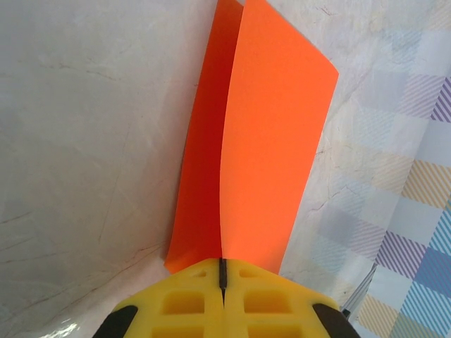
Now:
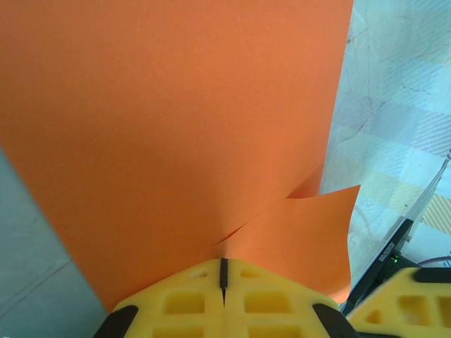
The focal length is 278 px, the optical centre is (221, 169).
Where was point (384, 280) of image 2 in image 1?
out of view
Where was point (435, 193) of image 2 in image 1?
[368, 293]
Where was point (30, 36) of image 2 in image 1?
[235, 124]
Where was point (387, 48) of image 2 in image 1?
[339, 161]
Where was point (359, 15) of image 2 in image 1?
[328, 140]
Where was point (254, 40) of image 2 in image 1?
[288, 141]
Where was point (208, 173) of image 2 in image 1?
[256, 200]
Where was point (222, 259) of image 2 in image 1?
on the gripper
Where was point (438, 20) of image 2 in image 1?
[365, 153]
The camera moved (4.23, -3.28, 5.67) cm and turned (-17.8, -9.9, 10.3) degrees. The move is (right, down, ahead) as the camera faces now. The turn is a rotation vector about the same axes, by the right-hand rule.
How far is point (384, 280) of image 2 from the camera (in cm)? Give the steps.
Same point in image 1: out of view, so can't triangulate
Depth ~ 37.7 cm
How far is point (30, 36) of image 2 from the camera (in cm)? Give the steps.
Same point in image 1: (235, 124)
Lens distortion: small
With the camera's turn undone = (235, 124) rotated by (17.8, 9.9, -10.3) degrees = (270, 19)
Parallax in x = 270 - 30 = 240 px
Pixels from centre = 270 - 221 = 49 px
Depth = (focal length * move right - pixels from centre * move ahead) / parallax = (278 * 4.23 - 49 * 5.67) / 240 = (1175.94 - 277.83) / 240 = 898.11 / 240 = 3.7 cm
